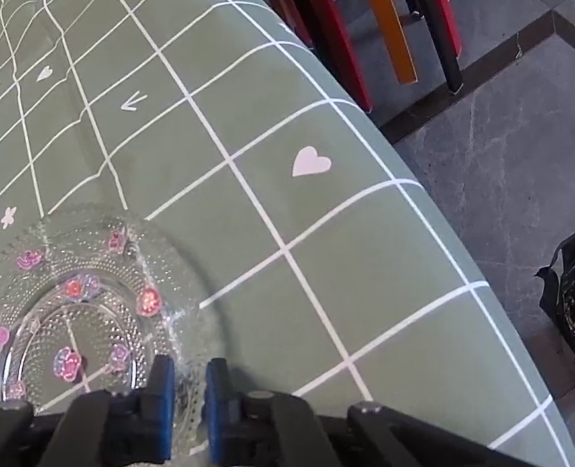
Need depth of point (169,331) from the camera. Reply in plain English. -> Point (169,331) sits 0.182 m from the camera.
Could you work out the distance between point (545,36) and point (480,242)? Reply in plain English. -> The distance of point (545,36) from point (480,242) is about 0.551 m.
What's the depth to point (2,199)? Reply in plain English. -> Along the camera's viewing axis, point (2,199) is 0.260 m out.
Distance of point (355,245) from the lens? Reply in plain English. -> As far as I can tell, point (355,245) is 0.171 m from the camera.
